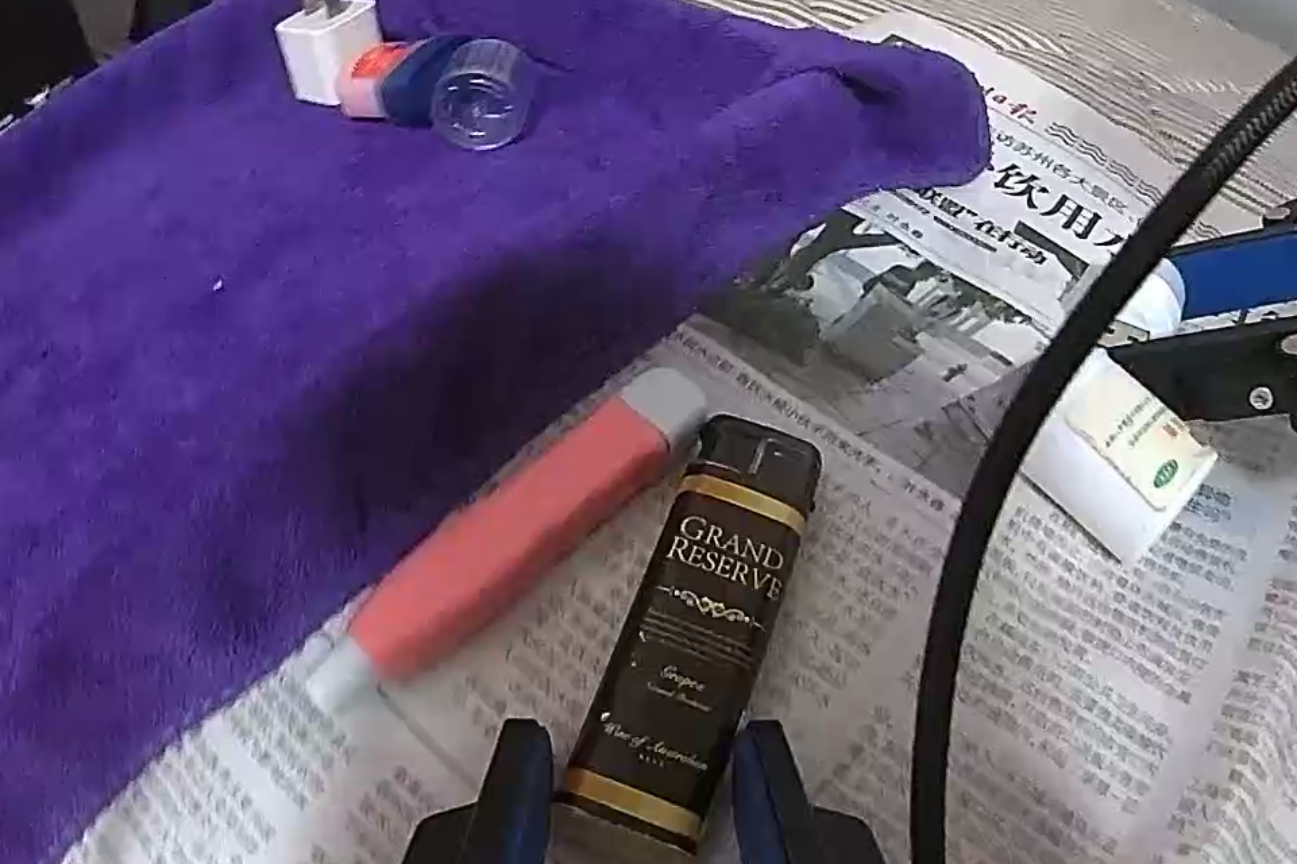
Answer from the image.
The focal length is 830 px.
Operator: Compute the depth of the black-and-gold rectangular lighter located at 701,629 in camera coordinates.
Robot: about 12.8 cm
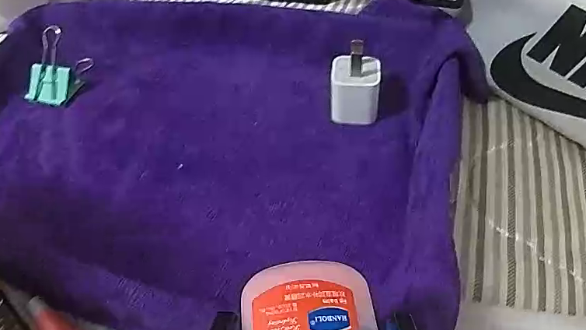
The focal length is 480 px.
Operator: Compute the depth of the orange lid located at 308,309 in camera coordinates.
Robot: about 11.0 cm
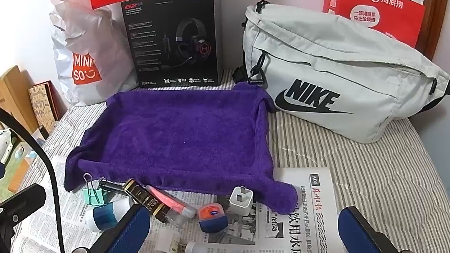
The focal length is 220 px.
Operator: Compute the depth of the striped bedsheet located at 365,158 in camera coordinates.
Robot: about 35.3 cm
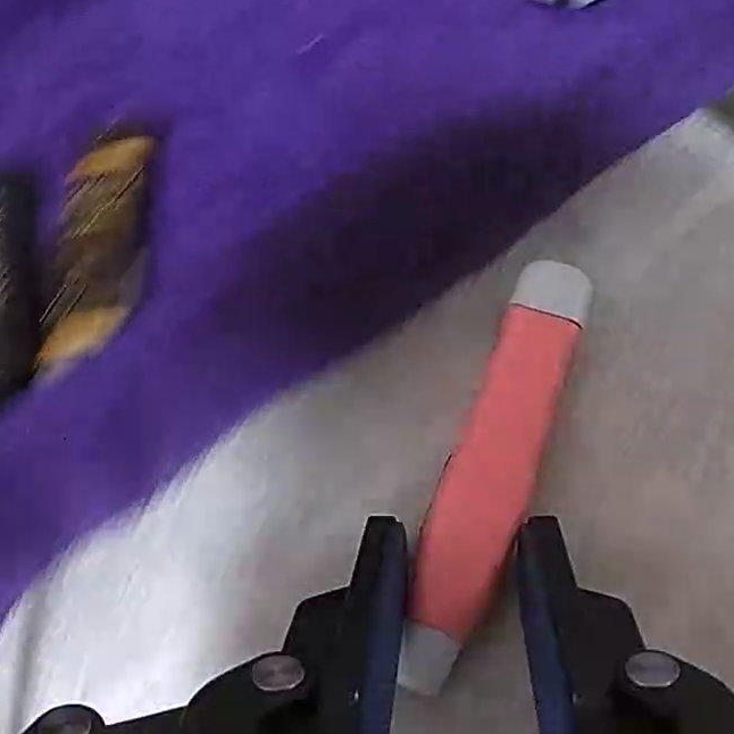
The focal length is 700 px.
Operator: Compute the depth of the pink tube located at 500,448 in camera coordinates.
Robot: about 12.7 cm
